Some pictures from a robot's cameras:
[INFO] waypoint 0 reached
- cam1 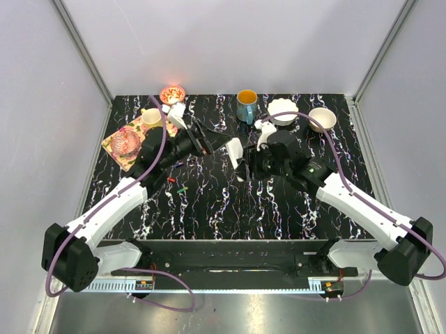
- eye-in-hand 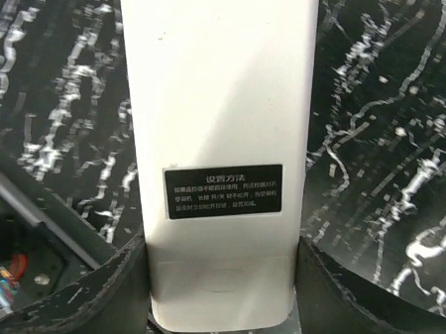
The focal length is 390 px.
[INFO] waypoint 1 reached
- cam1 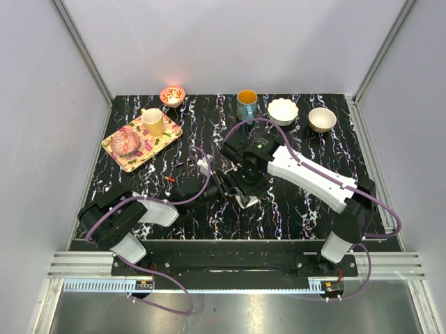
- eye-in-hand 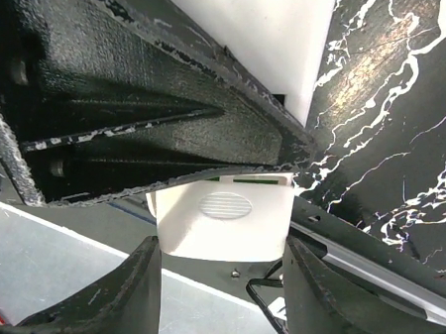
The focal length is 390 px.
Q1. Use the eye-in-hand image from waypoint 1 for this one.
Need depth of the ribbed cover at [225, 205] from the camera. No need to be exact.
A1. 5 in

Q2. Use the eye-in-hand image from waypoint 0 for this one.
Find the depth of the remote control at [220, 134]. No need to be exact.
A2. 5 in

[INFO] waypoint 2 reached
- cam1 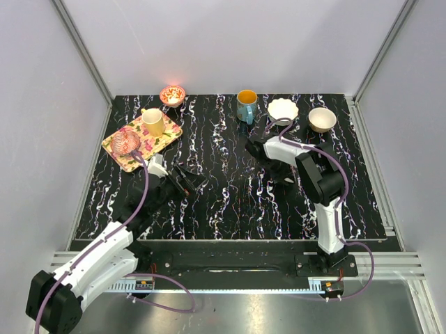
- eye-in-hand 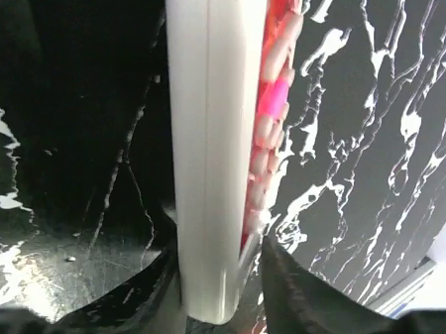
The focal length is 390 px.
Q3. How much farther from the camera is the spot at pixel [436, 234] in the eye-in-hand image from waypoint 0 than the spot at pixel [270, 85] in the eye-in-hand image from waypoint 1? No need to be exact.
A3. 8 in

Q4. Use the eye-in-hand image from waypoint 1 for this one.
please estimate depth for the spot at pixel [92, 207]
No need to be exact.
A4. 14 in

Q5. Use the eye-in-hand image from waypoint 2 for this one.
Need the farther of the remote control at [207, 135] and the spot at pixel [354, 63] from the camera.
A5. the spot at pixel [354, 63]

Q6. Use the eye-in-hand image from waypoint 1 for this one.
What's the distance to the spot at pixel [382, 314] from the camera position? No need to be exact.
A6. 3 in

